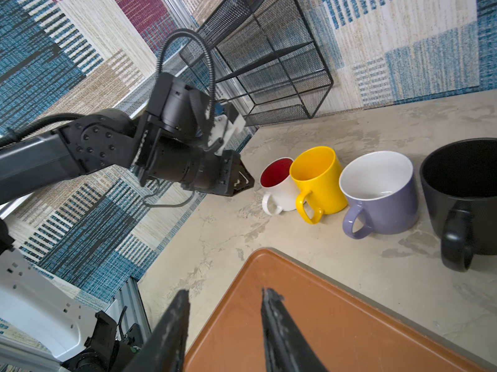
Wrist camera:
Would moving the gripper 10 cm in its pointing direction leave it still before the black mug located at (474, 173)? Return a boolean. Answer: true
How far ahead, along the approach direction, is the yellow mug located at (329, 199) from the gripper fingers in centimeters? Digits only. Answer: 24.8
Which way, and how far, should the hand shift sideways to be centered on the black mug located at (474, 173) in centimeters? Answer: 30.2 to the right
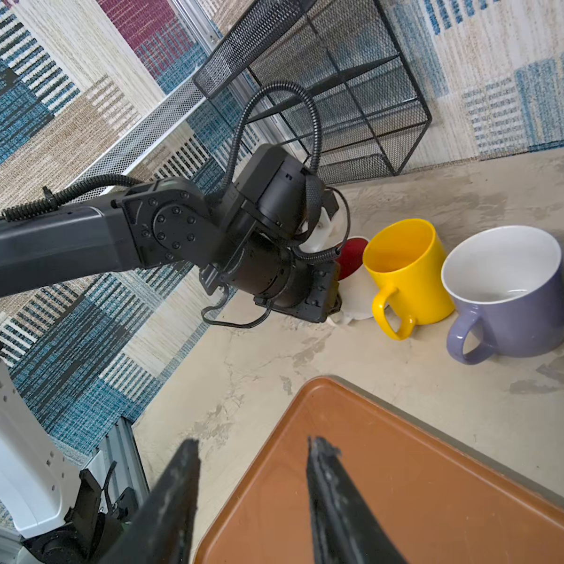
Would moving the gripper 20 cm in its pointing direction leave it still before the mug located at (504, 283)? Return a boolean. Answer: true
Which way, and how far, should the hand shift sideways to be centered on the mug located at (504, 283) in centimeters? Answer: 27.2 to the right
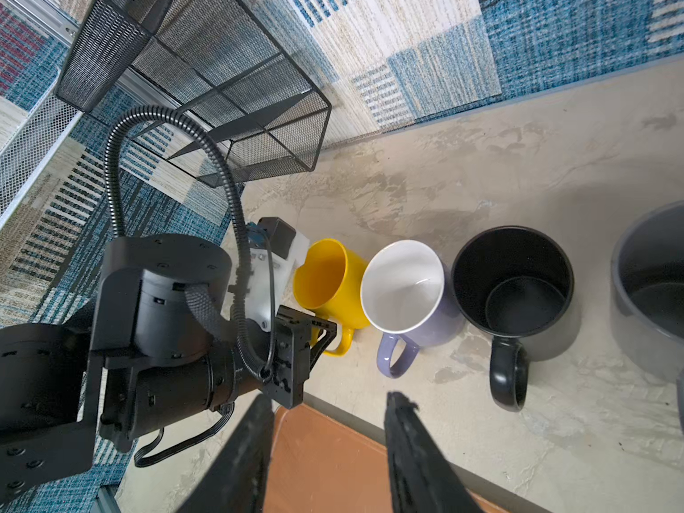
Would moving the gripper 10 cm in its pointing direction leave it still before the yellow mug located at (326, 285)? Return a boolean. Answer: true
Which way, and how far, should the hand shift sideways to be centered on the black mug located at (514, 281) in centimeters? Answer: 18.8 to the right
